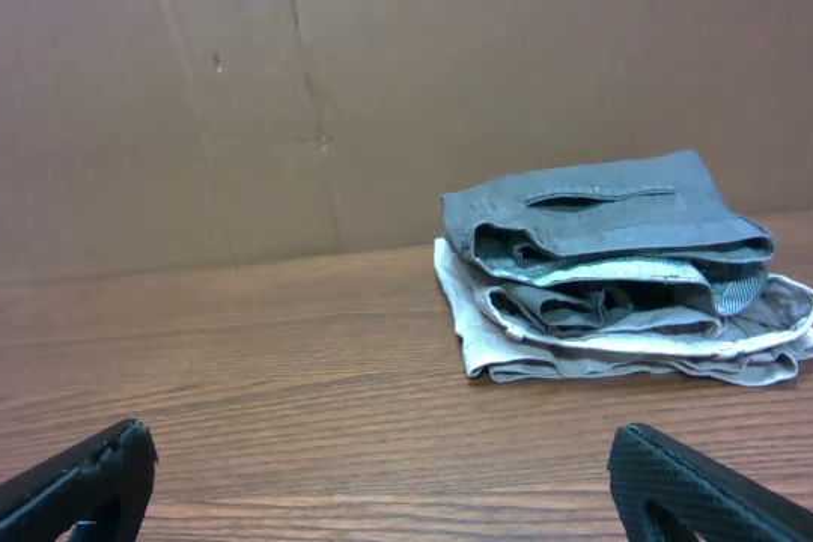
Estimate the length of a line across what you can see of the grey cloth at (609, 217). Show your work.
True size ≈ 26.6 cm
Edge pixels: (452, 194), (772, 242)
Apparent size = √((772 - 452)² + (242 - 194)²) = 324 px
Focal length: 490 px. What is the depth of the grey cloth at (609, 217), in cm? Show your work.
Distance from the camera = focal length × true size / apparent size = 490 × 26.6 / 324 = 40.2 cm
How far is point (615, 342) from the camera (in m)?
0.35
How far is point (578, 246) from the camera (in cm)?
37.0
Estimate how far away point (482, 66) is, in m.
0.56
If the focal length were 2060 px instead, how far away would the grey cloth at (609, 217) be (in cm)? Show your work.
Distance from the camera = focal length × true size / apparent size = 2060 × 26.6 / 324 = 169.1 cm
